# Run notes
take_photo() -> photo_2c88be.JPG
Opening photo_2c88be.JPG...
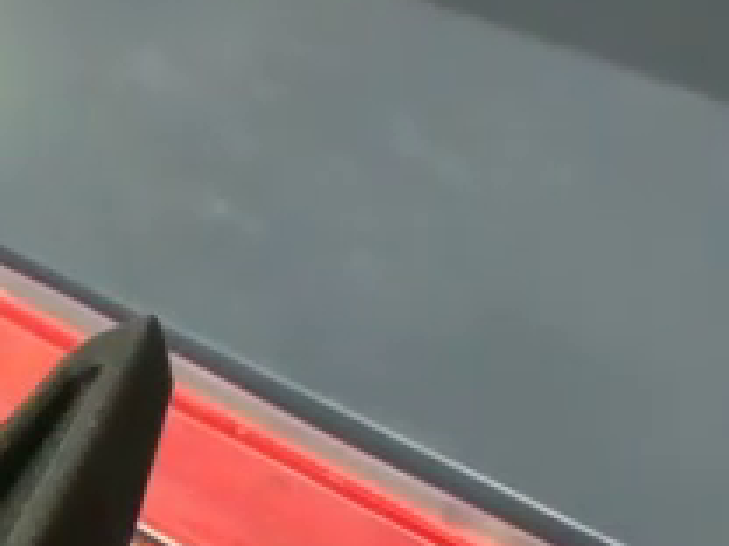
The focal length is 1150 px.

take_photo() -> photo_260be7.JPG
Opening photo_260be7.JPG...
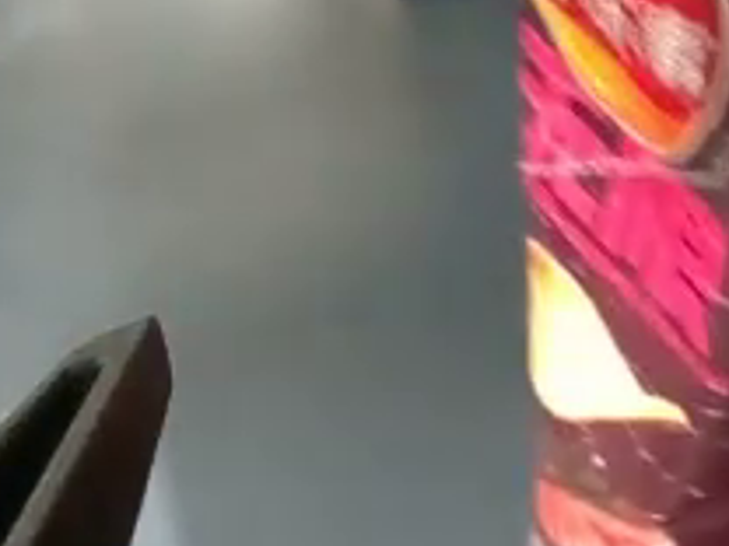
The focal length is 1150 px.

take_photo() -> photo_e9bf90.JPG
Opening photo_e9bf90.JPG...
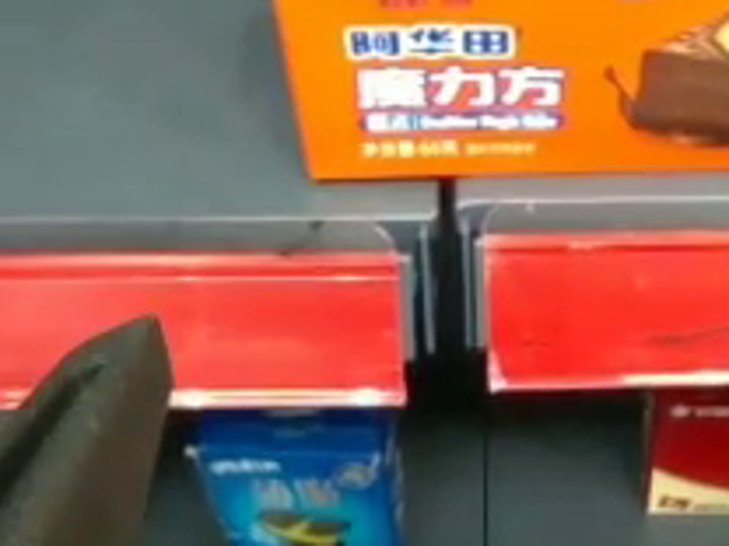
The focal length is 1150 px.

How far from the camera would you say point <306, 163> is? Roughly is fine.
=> Looking through the camera, point <306, 163> is about 32 cm away.
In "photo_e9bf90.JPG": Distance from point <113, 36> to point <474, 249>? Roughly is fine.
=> Measured in 3D, the distance from point <474, 249> to point <113, 36> is 14 cm.
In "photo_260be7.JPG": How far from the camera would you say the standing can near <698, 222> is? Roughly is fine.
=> Seen from the camera, the standing can near <698, 222> lies at a depth of 15 cm.
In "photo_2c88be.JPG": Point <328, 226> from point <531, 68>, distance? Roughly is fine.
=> Measured in 3D, the distance from point <328, 226> to point <531, 68> is 9 cm.
